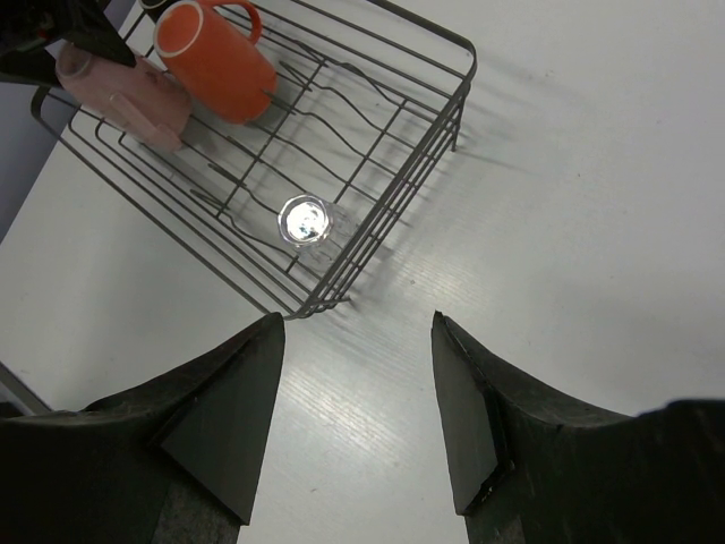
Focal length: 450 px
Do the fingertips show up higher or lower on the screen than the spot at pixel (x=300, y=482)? Higher.
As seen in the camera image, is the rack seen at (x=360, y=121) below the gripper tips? No.
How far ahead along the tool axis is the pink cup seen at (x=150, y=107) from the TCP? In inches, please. Roughly 13.2 inches.
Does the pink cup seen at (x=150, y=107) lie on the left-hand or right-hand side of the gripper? Left.
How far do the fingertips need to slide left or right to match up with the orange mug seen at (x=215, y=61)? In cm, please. 14.2 centimeters left.
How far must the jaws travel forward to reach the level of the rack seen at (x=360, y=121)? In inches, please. Roughly 13.3 inches.
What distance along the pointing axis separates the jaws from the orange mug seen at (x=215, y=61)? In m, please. Roughly 0.328 meters.
